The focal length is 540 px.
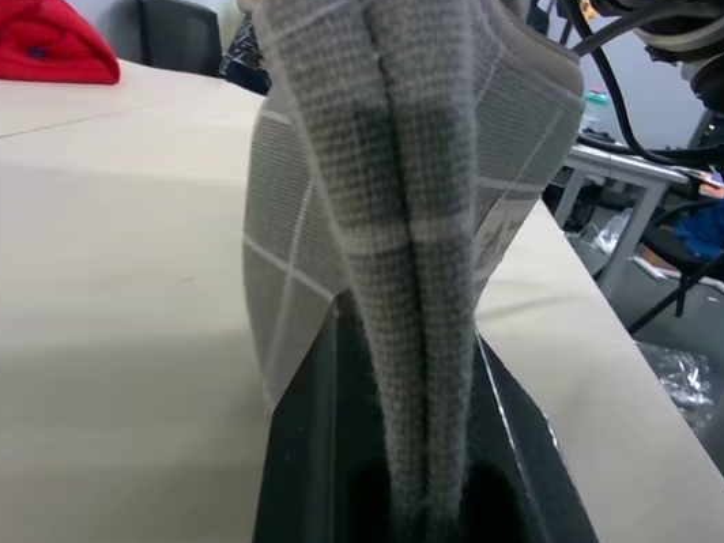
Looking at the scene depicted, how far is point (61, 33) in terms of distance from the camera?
0.530 meters

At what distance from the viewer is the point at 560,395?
0.244 meters

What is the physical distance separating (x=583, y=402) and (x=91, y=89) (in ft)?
1.855

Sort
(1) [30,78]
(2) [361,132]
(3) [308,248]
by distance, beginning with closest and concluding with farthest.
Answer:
(2) [361,132]
(3) [308,248]
(1) [30,78]

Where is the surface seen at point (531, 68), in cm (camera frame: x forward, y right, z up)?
(11.2, 3.5, 4.2)

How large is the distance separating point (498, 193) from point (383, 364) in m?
0.088

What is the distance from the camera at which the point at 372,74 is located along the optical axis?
2.31 inches

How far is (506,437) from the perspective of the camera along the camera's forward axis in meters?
0.062

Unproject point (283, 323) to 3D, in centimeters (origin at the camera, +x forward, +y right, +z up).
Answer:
(13.0, -1.9, -1.2)

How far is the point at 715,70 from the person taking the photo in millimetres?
264

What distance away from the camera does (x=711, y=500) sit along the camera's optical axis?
20.6 centimetres

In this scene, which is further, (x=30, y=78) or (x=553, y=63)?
(x=30, y=78)

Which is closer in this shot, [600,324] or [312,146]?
[312,146]

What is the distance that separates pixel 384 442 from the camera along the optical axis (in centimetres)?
6.1

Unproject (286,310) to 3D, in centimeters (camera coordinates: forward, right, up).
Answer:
(12.7, -1.8, -0.9)

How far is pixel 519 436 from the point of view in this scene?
0.063m

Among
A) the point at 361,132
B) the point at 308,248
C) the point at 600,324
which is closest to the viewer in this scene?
the point at 361,132

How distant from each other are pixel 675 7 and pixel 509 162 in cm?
17.3

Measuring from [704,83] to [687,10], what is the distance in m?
0.049

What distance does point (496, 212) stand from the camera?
5.72 inches

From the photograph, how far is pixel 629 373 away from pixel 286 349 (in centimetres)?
22.0

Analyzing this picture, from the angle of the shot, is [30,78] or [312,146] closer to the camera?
[312,146]

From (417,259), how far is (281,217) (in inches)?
2.55
